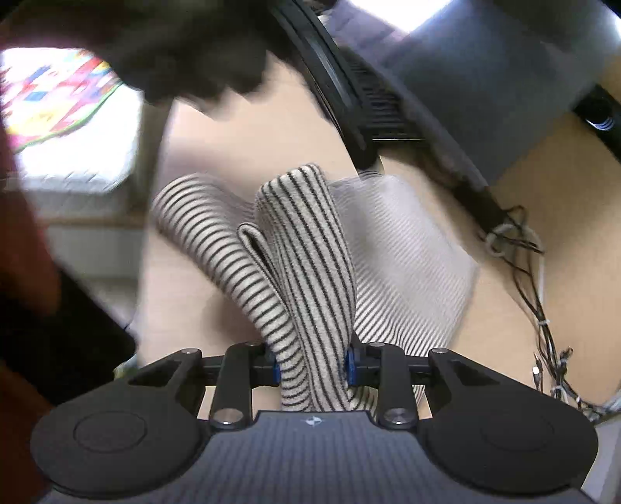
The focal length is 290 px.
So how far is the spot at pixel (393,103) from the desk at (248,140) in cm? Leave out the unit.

30.1

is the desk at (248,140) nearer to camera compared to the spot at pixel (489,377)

no

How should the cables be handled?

Move them gently and avoid snagging or pulling on them, since they are bundled together.

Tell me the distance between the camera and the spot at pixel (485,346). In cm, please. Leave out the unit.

28.4

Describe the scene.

A black gripper holds a striped cloth over a light wooden surface. A dark screen-like object and some bundled cables are behind it, and a blurry dark shape reaches in from the upper left. Something with a colourful pattern is out of focus at the far left.

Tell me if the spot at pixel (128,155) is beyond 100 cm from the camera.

no

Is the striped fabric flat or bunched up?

It is bunched up and folded where the gripper pinches it.

